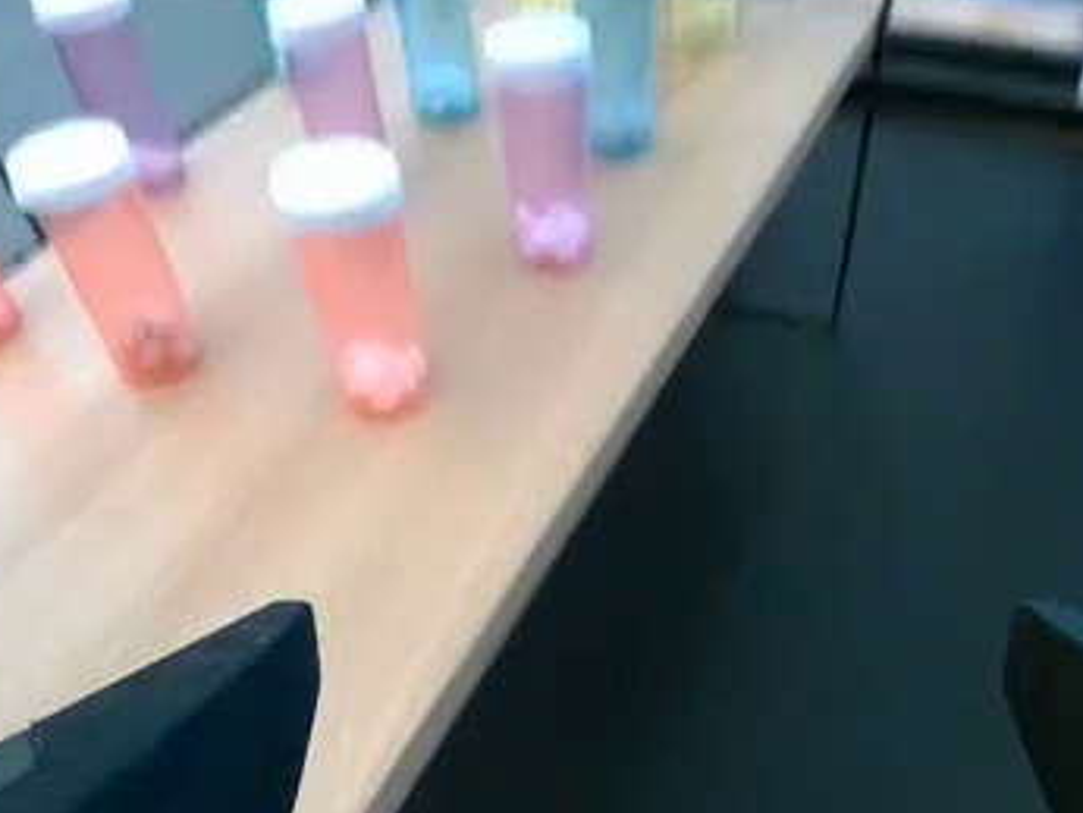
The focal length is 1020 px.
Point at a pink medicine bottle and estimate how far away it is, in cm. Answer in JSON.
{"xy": [337, 177], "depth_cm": 21.1}
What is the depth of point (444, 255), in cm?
29.1
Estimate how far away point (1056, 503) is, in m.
0.40
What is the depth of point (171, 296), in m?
0.25
